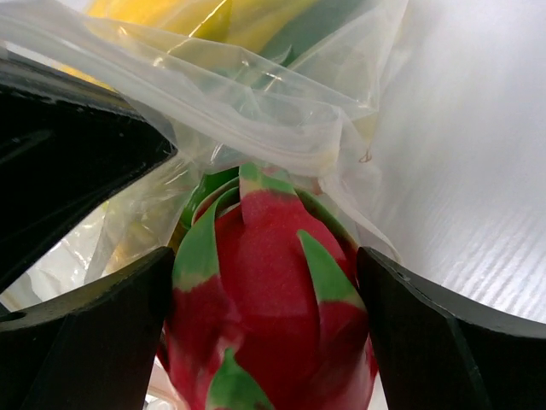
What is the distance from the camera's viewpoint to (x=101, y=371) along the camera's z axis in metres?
0.085

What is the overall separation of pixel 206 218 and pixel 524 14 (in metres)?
0.169

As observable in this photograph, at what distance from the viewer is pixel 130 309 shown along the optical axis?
102 mm

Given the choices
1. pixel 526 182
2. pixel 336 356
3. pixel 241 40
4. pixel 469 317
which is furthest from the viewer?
pixel 241 40

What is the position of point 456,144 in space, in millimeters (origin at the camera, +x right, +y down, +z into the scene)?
(90, -31, 162)

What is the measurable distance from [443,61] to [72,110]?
16.5cm

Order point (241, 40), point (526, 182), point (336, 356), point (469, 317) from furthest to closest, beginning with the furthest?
point (241, 40), point (526, 182), point (336, 356), point (469, 317)

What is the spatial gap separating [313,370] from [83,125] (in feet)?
0.287

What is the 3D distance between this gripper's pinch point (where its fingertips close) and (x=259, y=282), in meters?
0.049

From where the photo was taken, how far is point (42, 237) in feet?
0.268

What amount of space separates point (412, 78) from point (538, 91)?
5.5 centimetres

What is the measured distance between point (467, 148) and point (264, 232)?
0.380 ft

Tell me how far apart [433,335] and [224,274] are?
0.059 meters

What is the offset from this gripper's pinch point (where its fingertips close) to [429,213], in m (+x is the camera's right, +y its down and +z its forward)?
(0.083, -0.017, 0.019)

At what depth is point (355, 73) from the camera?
0.178 metres

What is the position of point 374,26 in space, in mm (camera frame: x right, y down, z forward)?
(53, -95, 174)

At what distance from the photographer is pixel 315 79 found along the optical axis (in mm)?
182

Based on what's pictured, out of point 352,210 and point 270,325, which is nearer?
point 270,325

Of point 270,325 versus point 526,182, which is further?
point 526,182

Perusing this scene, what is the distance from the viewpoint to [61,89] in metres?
0.074

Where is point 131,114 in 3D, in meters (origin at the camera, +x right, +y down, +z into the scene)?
(-0.036, -0.024, 0.086)

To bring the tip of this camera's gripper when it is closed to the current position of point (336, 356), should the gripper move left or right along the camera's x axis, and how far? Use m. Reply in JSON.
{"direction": "right", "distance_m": 0.023}

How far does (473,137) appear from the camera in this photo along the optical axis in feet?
0.524

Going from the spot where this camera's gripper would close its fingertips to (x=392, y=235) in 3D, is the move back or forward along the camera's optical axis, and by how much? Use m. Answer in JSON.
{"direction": "forward", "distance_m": 0.026}

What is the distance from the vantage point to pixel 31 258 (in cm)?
8.2

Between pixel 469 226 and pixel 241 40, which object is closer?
pixel 469 226

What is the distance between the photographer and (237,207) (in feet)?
0.391
